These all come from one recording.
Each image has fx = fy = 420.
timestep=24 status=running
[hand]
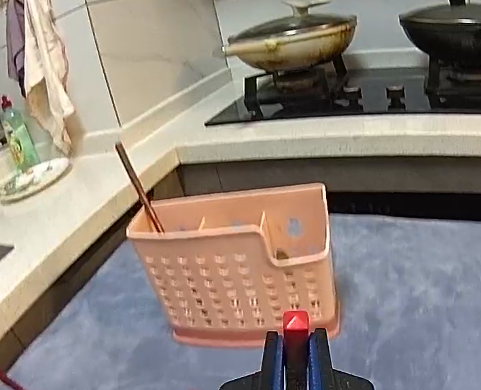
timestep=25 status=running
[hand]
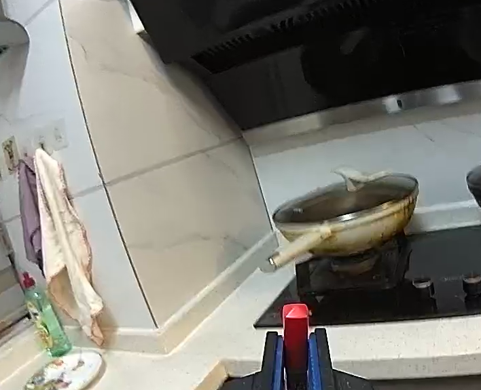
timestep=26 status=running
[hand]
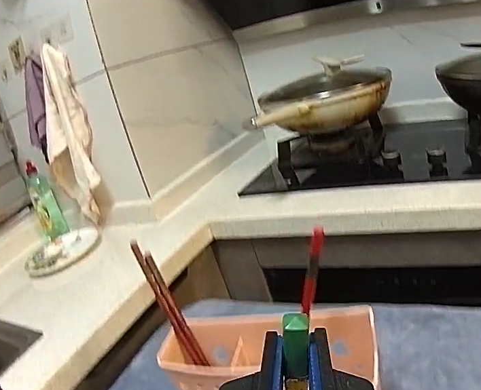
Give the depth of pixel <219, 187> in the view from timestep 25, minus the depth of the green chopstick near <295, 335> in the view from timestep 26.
0.994 m.
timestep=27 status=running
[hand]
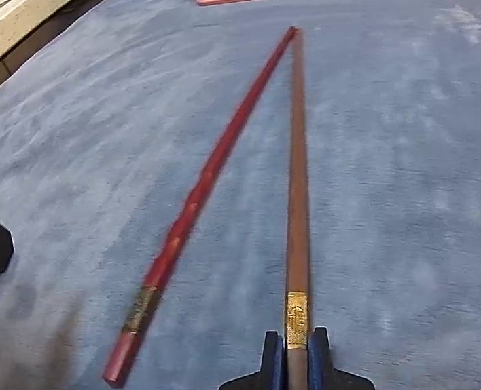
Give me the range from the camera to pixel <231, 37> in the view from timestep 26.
1.276 m.
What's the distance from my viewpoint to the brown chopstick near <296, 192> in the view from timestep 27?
0.173 m.
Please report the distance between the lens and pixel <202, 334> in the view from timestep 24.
0.436 m.
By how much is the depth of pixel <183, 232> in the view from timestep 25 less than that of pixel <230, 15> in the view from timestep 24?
0.371 m.
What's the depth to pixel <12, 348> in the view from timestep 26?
0.626 m.
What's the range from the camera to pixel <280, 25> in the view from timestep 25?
0.870 m.
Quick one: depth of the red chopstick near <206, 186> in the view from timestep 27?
0.187 m.
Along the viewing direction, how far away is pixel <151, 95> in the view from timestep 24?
1.045 m.
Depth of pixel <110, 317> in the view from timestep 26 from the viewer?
0.623 m.
